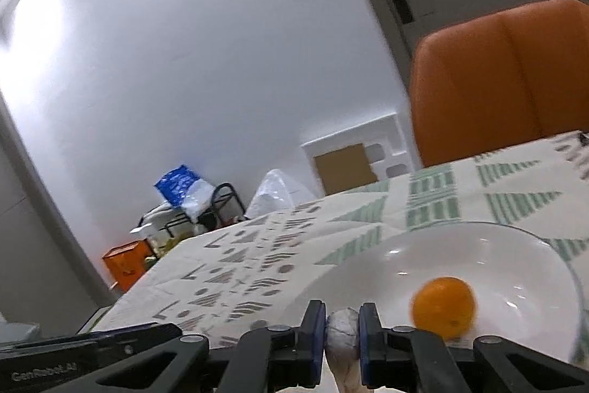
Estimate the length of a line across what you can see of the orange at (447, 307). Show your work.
True size ~ 4.0 cm
Edges: (415, 294), (474, 318)
Size in the image = sqrt((474 - 415)**2 + (318 - 294)**2) = 64 px
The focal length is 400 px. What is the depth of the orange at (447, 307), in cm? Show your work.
Depth = focal length * true size / size in the image = 400 * 4.0 / 64 = 25.0 cm
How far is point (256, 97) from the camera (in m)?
1.789
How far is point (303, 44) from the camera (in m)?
1.625
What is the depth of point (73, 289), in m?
2.402
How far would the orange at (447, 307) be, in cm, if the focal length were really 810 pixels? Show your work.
Depth = focal length * true size / size in the image = 810 * 4.0 / 64 = 50.6 cm
